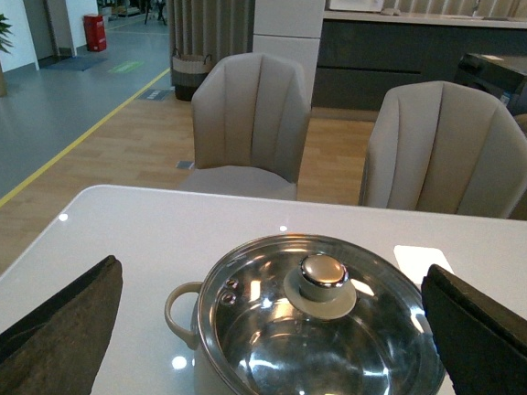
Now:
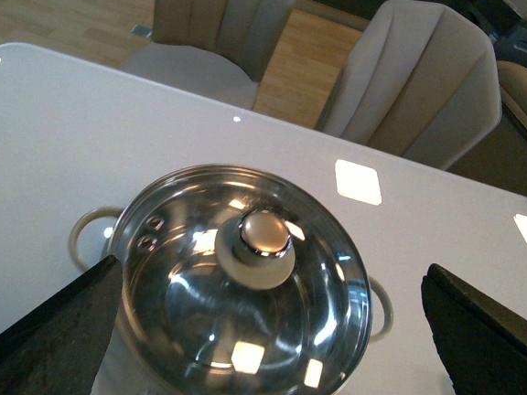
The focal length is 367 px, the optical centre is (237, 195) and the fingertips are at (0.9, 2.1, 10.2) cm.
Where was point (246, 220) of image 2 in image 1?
[305, 262]
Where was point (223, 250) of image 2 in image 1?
[292, 293]
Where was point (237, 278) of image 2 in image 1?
[309, 312]
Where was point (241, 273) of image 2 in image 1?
[311, 309]
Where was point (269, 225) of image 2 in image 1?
[326, 262]
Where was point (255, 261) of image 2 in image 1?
[321, 297]
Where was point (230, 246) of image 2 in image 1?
[297, 288]
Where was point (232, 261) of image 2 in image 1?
[302, 300]
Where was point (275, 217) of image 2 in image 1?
[330, 258]
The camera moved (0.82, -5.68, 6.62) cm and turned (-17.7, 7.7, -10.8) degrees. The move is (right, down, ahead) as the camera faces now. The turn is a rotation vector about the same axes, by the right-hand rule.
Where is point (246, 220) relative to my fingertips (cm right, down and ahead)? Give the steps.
Match in image 1: (305, 262)
Lens distortion: small
Corrected for the turn = (305, 262) rotated by (17.7, -7.7, 10.8) degrees = (252, 155)
Shift in y = 155 - 220 = -65 px
Pixels from centre = 155 - 195 = -40 px
Depth = (focal length * move down - pixels from centre * move ahead) / shift = (367 * (-5.68) - (-40) * 6.62) / (-65) = (-2084.56 - (-264.8)) / (-65) = -1819.76 / (-65) = 28.0 cm
Right of the camera = (x - centre x) * depth / focal length = (246 - 237) * 28.0 / 367 = 0.7 cm
Down from the camera = (y - centre y) * depth / focal length = (220 - 195) * 28.0 / 367 = 1.9 cm
From the fingertips = (right, down, depth) - fingertips = (0.7, 1.9, 28.0) - (0.9, 2.1, 10.2) = (-0.2, -0.2, 17.8) cm
Between the fingers? no
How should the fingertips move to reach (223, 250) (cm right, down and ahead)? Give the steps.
Match in image 1: (292, 293)
Lens distortion: small
Corrected for the turn = (292, 293) rotated by (17.7, -7.7, 10.8) degrees = (233, 181)
Shift in y = 181 - 250 = -69 px
Pixels from centre = 181 - 195 = -14 px
Depth = (focal length * move down - pixels from centre * move ahead) / shift = (367 * (-5.68) - (-14) * 6.62) / (-69) = (-2084.56 - (-92.68)) / (-69) = -1991.88 / (-69) = 28.9 cm
Right of the camera = (x - centre x) * depth / focal length = (223 - 237) * 28.9 / 367 = -1.1 cm
Down from the camera = (y - centre y) * depth / focal length = (250 - 195) * 28.9 / 367 = 4.3 cm
From the fingertips = (right, down, depth) - fingertips = (-1.1, 4.3, 28.9) - (0.9, 2.1, 10.2) = (-2.0, 2.2, 18.7) cm
Between the fingers? no
